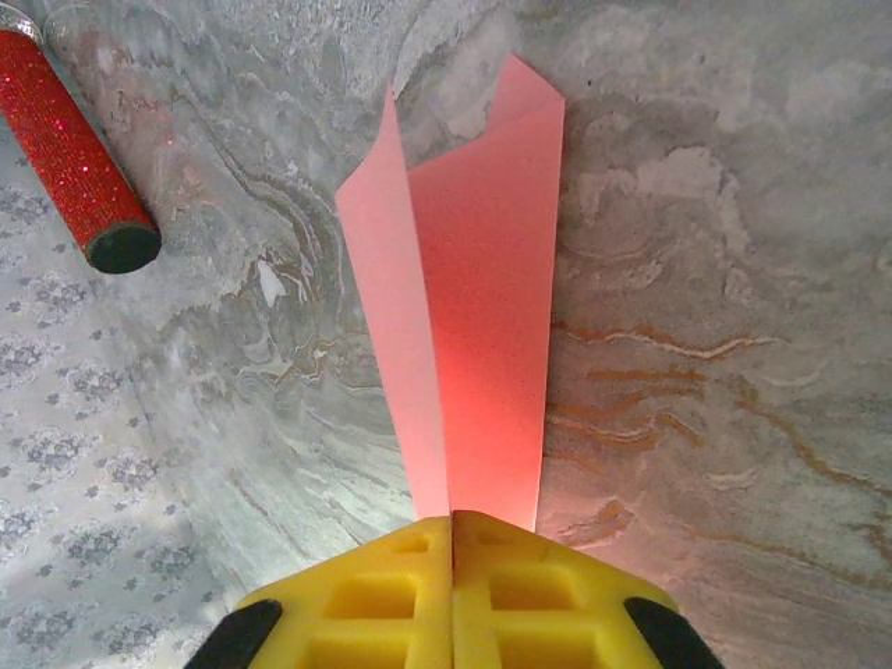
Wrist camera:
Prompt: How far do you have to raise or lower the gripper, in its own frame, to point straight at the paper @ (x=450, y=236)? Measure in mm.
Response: Up by 41 mm.

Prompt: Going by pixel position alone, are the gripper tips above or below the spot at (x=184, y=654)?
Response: Above.

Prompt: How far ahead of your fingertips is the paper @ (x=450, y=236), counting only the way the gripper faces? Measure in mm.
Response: About 44 mm.

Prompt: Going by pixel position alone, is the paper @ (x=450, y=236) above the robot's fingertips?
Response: Yes.

